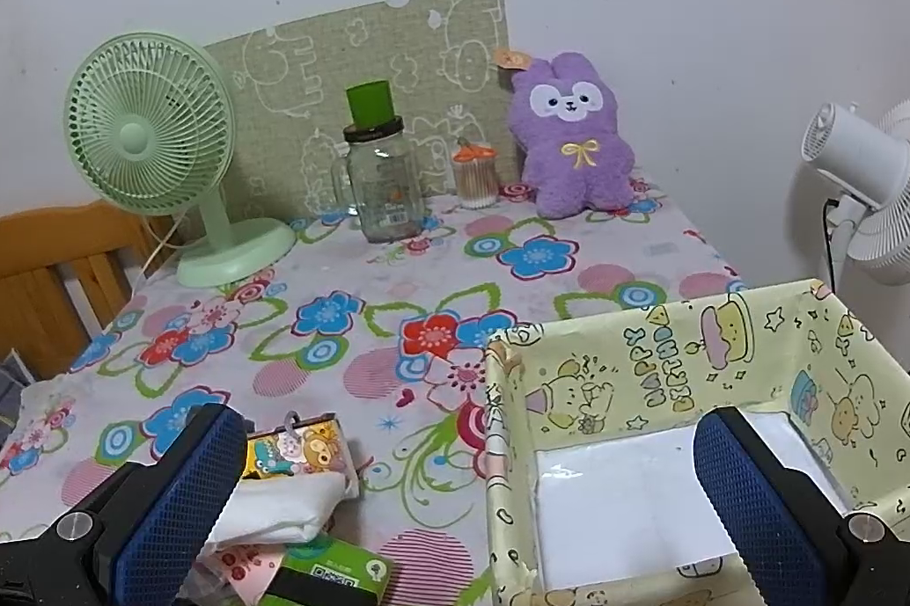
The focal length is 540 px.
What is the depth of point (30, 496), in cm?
31.0
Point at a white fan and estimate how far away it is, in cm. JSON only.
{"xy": [906, 175], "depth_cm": 55.5}
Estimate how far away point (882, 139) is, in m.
0.569
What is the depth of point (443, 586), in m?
0.245
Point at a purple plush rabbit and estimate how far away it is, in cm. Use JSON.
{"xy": [563, 107], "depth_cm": 62.7}
